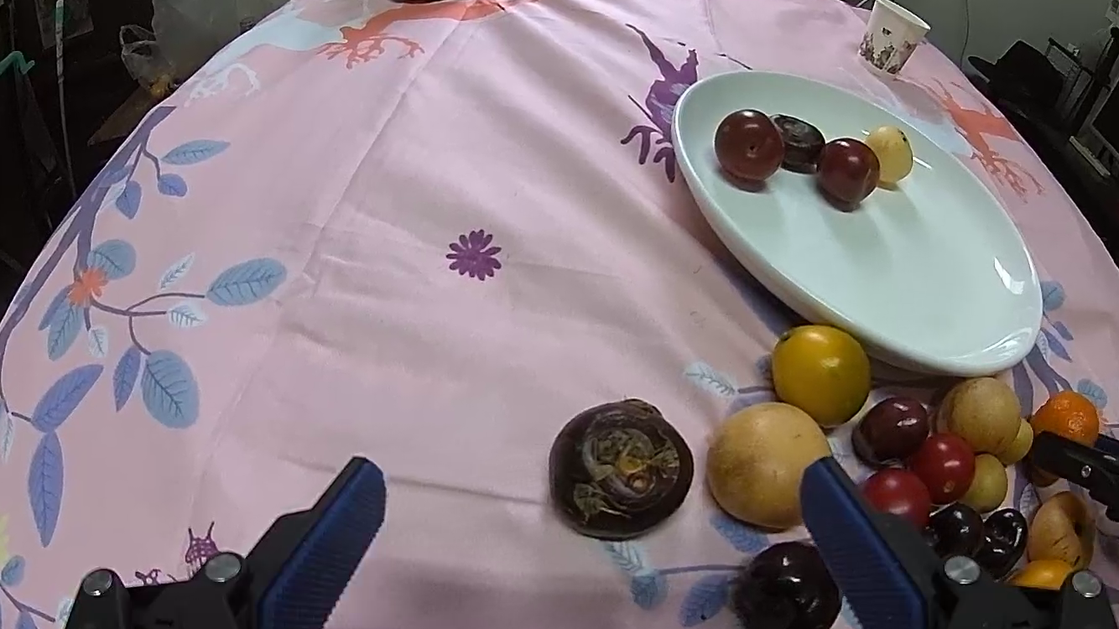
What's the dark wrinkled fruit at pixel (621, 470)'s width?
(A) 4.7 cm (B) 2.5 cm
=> (A)
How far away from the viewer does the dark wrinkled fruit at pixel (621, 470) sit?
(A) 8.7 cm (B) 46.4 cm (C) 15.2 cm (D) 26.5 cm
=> (C)
